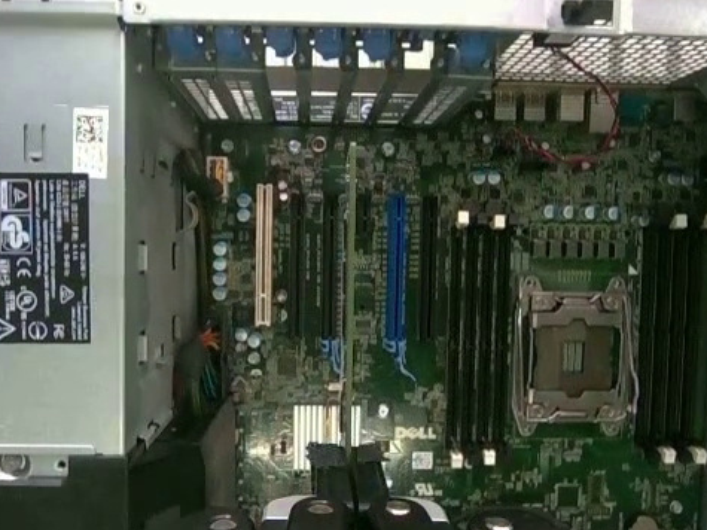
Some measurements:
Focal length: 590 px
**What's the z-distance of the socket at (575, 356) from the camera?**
Roughly 38.0 centimetres.

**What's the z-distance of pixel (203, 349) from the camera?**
Roughly 31.2 centimetres.

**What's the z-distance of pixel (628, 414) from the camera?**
Roughly 38.6 centimetres.

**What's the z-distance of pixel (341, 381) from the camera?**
Roughly 36.5 centimetres.

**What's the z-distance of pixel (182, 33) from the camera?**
Roughly 24.0 centimetres.

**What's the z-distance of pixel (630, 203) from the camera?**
Roughly 38.3 centimetres.

